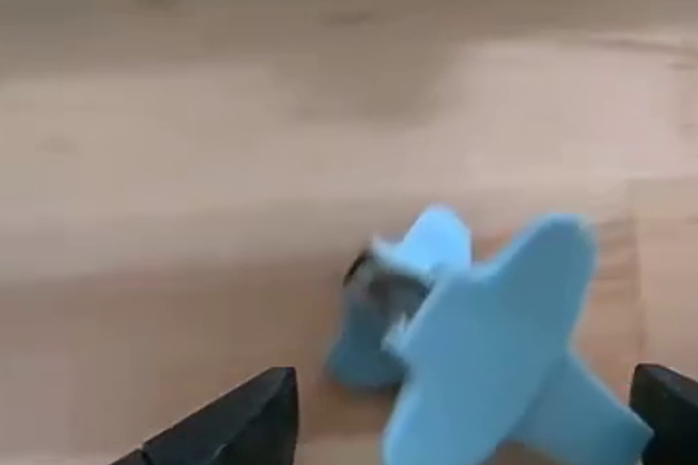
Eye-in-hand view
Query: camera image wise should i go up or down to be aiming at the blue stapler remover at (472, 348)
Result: up
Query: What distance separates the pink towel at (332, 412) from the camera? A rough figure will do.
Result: I can't find the pink towel in this picture.
